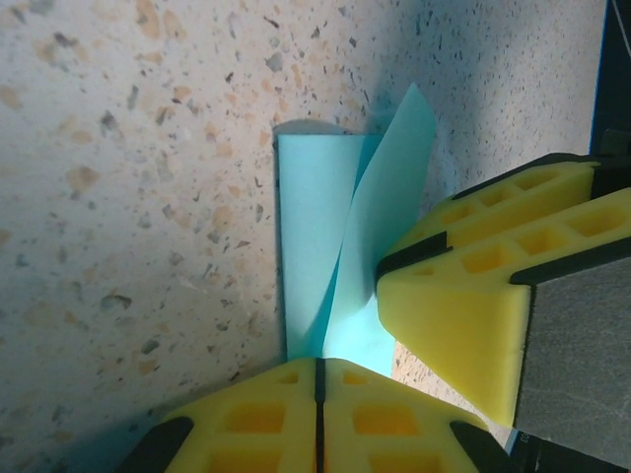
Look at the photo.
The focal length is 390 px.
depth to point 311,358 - 3.4 in.
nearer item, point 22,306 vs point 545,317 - Point 22,306.
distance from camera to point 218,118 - 2.7 in.
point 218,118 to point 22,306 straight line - 1.6 in.
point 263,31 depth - 2.9 in.
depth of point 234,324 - 3.1 in.
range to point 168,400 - 2.7 in.
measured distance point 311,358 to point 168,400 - 1.2 in.
